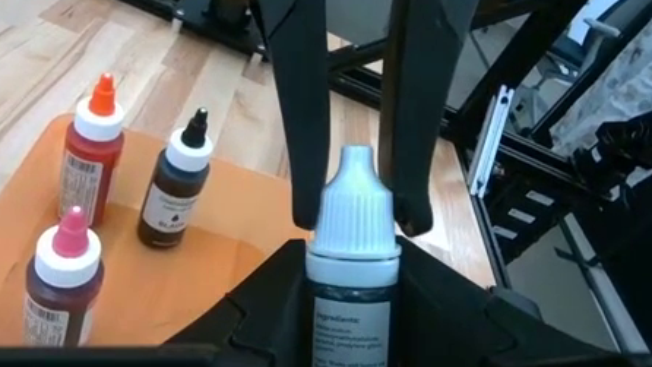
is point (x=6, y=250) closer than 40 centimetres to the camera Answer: Yes
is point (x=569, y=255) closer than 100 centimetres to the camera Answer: No
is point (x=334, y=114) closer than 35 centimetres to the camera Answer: No
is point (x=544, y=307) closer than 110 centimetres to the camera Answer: No
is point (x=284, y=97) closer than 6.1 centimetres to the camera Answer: No
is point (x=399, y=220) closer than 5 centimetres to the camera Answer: No
